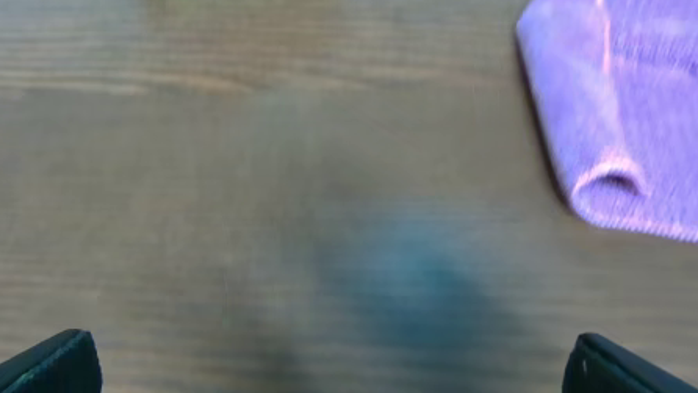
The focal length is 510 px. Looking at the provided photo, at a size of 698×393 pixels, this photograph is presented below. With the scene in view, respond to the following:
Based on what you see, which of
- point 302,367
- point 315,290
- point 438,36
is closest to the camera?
point 302,367

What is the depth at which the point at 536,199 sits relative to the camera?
266mm

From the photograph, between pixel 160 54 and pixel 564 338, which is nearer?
pixel 564 338

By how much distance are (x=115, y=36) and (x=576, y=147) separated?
11.56 inches

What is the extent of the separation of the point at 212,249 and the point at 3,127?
0.509 feet

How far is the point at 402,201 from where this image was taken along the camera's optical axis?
262mm

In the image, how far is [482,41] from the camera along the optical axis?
1.116 ft

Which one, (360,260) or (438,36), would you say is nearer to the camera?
(360,260)

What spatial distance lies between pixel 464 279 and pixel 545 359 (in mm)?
46

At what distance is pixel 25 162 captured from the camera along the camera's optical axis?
268 millimetres

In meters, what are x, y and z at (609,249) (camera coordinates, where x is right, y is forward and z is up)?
(0.125, 0.250, -0.025)

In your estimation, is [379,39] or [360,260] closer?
[360,260]

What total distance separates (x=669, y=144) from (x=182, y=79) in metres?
0.286

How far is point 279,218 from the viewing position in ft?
0.830

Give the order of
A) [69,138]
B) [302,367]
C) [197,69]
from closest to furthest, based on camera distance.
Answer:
[302,367] < [69,138] < [197,69]

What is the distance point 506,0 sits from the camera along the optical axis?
1.211 ft

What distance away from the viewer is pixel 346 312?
22.7cm

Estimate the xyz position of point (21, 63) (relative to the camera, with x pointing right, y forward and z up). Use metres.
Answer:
(-0.212, 0.314, 0.086)

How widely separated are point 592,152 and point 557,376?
10.3 cm

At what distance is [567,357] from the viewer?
0.717 feet

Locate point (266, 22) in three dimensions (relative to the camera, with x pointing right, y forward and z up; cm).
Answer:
(-5.7, 34.6, 12.0)

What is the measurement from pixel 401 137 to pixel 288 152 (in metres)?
0.064

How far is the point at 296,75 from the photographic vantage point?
1.034ft
